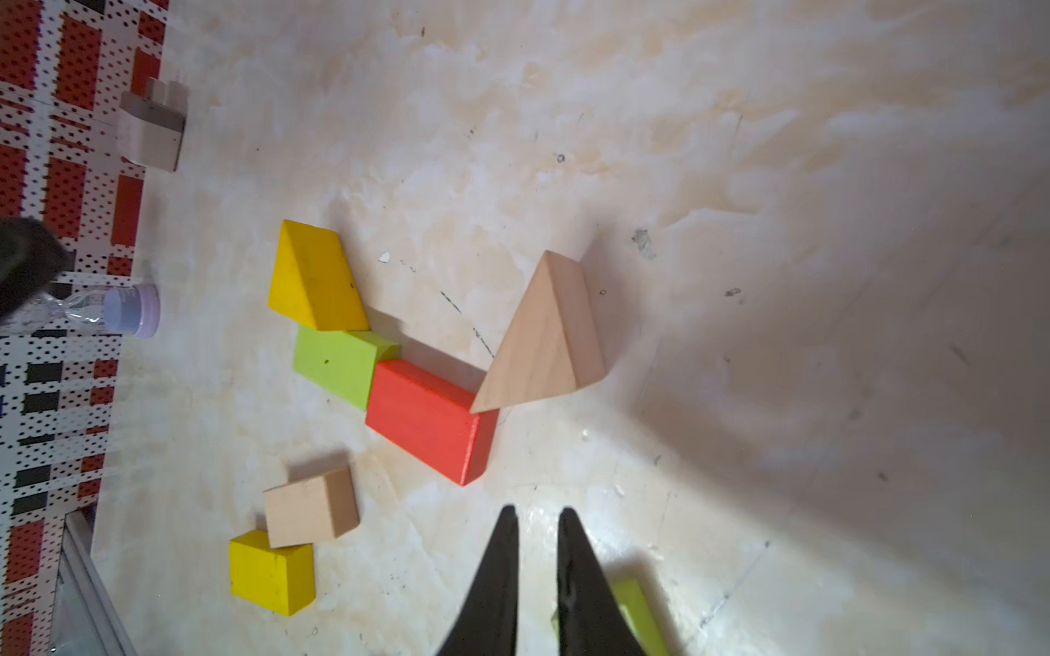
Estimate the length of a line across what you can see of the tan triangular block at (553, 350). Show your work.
Real span ~ 3.7 cm
Edges: (508, 329), (604, 374)
Span in the image = sqrt((604 - 508)**2 + (374 - 329)**2) = 106 px
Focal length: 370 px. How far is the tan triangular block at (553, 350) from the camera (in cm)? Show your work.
Distance from the camera = focal length * real span / span in the image = 370 * 3.7 / 106 = 12.9 cm
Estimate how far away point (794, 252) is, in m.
0.108
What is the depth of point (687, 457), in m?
0.121
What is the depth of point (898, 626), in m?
0.096
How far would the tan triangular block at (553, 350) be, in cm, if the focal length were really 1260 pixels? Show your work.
Distance from the camera = focal length * real span / span in the image = 1260 * 3.7 / 106 = 44.0 cm
